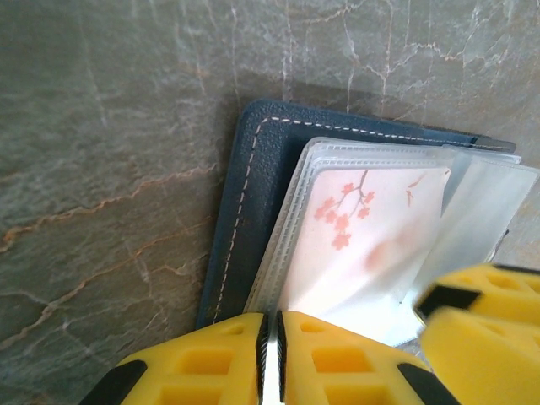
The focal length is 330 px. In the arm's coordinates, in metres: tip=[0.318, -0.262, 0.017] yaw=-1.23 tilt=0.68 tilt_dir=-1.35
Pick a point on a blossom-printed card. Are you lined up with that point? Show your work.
Blossom-printed card: pixel (369, 227)
Going straight down, the gripper lands at: (257, 313)
Error right in the picture ≈ 0.035 m
Error up in the picture ≈ 0.021 m
Picture right, in the arm's axes = (cos(yaw), sin(yaw)) = (cos(-1.23), sin(-1.23)) = (0.334, -0.942)
Picture up, in the arm's axes = (-sin(yaw), cos(yaw)) = (0.942, 0.334)
Move = error right · picture right + error up · picture up = 0.035 · (0.334, -0.942) + 0.021 · (0.942, 0.334) = (0.031, -0.026) m
Goal = tip + move = (0.318, -0.262) + (0.031, -0.026) = (0.349, -0.288) m
Length of the move = √(0.031² + (-0.026)²) = 0.040 m
Lined up (within 0.02 m)? 0.040 ≥ 0.02, so no
